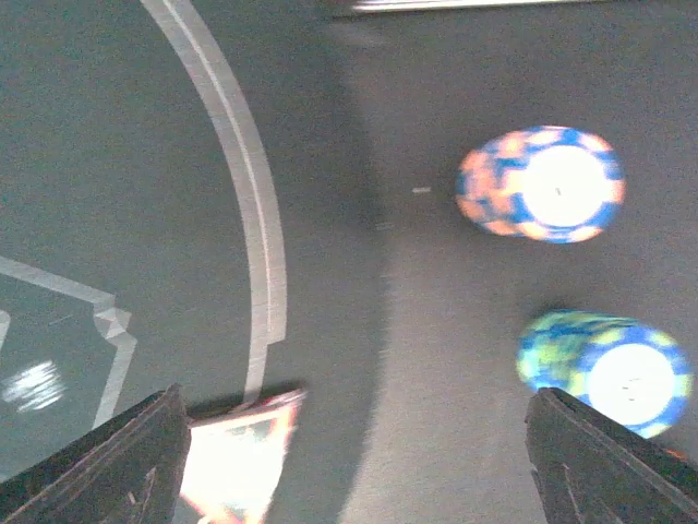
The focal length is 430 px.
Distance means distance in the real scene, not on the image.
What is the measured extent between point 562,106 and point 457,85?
0.046 meters

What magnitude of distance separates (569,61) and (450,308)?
11.5cm

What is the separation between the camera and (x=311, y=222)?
0.174 m

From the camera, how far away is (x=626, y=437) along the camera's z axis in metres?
0.068

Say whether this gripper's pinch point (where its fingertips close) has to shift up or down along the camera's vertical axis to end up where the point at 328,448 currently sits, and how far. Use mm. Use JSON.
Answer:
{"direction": "down", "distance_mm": 45}

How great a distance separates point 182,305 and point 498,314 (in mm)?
133

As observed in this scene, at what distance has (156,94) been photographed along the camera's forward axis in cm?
16.6

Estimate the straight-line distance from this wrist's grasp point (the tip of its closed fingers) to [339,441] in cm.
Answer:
9.6

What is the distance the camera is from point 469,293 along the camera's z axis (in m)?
0.182

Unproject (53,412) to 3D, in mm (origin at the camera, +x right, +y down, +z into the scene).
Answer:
(-119, 61, 173)

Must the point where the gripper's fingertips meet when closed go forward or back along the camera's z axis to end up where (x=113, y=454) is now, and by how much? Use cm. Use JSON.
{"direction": "back", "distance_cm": 2.7}

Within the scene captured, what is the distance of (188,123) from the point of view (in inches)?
6.62

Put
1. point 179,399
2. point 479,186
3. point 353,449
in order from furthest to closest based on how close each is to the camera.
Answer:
point 353,449 > point 479,186 > point 179,399

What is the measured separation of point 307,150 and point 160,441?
122mm

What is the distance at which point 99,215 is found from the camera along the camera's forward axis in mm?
168

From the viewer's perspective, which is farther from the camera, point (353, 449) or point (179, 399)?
point (353, 449)

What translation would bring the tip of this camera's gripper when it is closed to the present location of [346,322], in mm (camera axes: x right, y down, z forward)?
(-2, -9, 82)

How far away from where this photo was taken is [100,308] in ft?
0.561

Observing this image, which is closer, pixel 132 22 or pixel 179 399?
pixel 179 399

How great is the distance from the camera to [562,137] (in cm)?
13.0

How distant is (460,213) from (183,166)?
114 mm

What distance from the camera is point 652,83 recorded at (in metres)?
0.180

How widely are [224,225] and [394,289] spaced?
0.244ft

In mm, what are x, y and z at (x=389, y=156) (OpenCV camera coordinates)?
(19, -44, 176)

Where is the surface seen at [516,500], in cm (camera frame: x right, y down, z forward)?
(7.7, 10.6, 19.0)

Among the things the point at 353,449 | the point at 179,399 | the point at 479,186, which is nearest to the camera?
the point at 179,399

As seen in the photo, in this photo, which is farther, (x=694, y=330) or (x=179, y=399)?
(x=694, y=330)
